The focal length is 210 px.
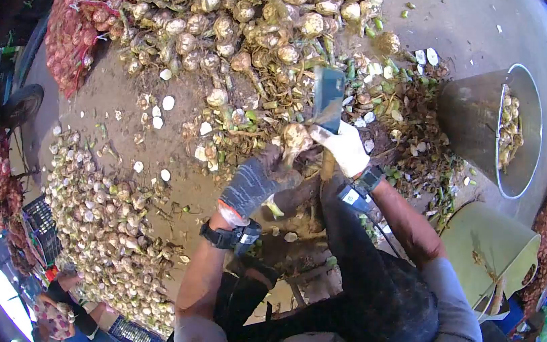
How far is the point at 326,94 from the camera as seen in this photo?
324mm

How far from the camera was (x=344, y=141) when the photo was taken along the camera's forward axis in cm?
35.4

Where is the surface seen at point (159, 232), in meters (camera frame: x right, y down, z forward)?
(-0.457, 0.240, 0.710)

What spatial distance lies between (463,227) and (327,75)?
27.06 inches

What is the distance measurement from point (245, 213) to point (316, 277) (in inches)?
20.35

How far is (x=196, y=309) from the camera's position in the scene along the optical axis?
29.5 centimetres

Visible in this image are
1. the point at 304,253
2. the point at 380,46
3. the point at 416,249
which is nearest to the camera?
the point at 416,249

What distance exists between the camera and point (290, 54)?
0.379 meters

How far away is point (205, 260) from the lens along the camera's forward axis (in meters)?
0.315

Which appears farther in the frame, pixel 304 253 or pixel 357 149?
pixel 304 253

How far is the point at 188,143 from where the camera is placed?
575 mm

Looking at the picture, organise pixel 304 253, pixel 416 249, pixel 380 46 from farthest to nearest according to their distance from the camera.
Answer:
pixel 304 253 > pixel 380 46 > pixel 416 249

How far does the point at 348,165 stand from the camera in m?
0.361

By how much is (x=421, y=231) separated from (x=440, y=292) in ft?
0.422

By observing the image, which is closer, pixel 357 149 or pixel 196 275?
pixel 196 275

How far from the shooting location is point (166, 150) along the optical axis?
0.588m

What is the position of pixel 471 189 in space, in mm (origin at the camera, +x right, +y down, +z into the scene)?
(776, 65, 529)

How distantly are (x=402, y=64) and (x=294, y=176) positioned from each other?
46.5 cm

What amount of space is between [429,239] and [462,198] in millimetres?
512

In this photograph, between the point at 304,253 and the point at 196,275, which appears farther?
the point at 304,253

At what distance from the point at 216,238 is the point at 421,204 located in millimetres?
639

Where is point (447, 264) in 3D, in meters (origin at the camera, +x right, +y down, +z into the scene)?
(0.314, 0.167, 0.246)

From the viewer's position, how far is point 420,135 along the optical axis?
469 millimetres
